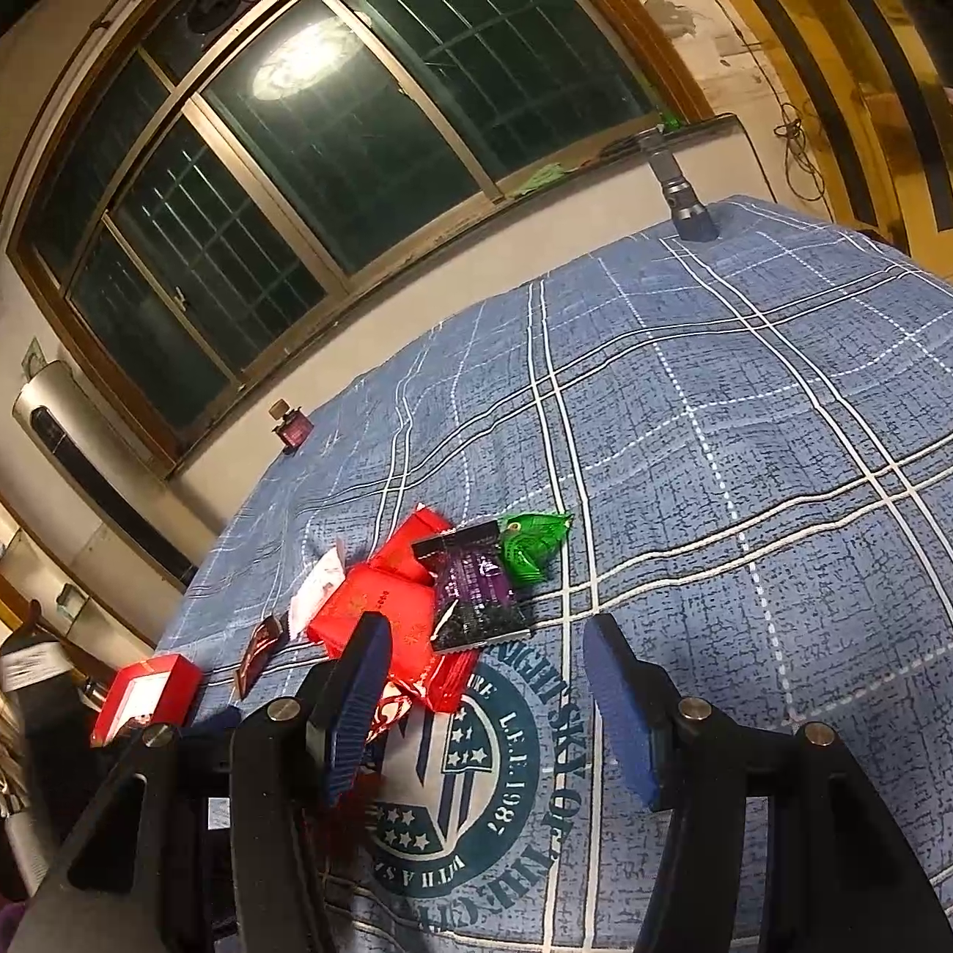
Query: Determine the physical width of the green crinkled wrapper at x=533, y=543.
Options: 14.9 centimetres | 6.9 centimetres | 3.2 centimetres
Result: 3.2 centimetres
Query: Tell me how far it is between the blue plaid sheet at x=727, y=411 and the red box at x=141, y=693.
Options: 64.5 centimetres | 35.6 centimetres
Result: 64.5 centimetres
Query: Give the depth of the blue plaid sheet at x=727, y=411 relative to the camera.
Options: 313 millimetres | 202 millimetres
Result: 202 millimetres
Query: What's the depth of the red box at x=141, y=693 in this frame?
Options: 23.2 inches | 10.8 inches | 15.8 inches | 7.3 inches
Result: 15.8 inches
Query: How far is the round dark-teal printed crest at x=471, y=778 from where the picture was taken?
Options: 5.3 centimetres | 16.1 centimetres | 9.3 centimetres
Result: 16.1 centimetres
